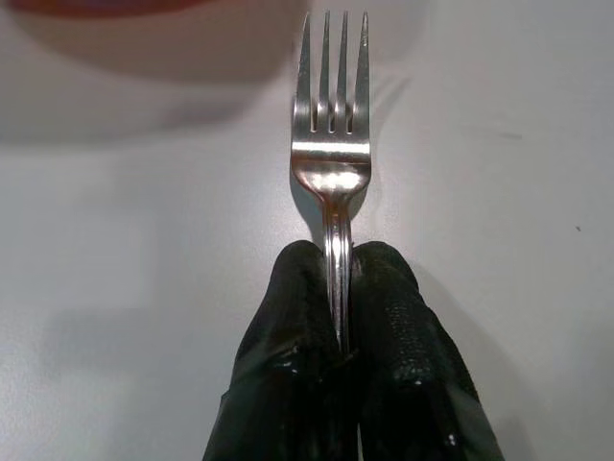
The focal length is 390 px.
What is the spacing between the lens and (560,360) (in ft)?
0.334

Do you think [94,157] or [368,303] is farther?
[94,157]

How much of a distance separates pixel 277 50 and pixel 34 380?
4.76 inches

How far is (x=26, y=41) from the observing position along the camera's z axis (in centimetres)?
13.6

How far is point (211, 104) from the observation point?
12.8 centimetres

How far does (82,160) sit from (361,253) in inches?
3.60

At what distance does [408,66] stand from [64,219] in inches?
4.69

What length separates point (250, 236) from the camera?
0.373 feet

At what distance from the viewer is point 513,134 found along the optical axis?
12.6cm

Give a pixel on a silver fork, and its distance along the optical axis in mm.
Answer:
(332,158), 107 mm

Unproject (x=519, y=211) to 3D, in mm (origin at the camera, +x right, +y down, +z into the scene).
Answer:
(63, -5, 117)

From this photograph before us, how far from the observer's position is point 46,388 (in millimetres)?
100

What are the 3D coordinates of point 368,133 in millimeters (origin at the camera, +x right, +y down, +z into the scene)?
(17, -26, 109)

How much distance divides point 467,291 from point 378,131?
5.6cm

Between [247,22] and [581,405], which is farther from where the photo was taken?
[247,22]

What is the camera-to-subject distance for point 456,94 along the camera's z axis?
13.1 centimetres

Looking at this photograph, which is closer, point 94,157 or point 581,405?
point 581,405

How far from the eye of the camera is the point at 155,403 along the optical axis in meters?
0.099
